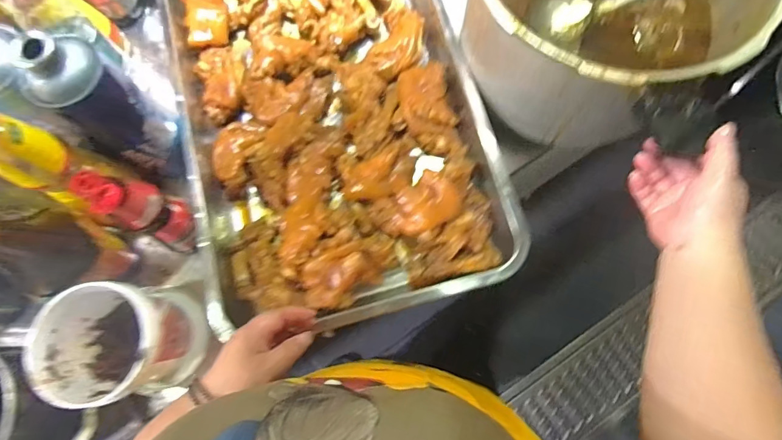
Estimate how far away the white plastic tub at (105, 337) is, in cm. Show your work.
Endpoints: (22, 363), (206, 319)
Physical span ≈ 22.3 cm
Span in pixels = √((206 − 22)² + (363 − 319)²) = 189 px
Focal length ≈ 420 px
Depth = focal length × physical span ÷ span in pixels = 420 × 22.3 ÷ 189 = 49.6 cm
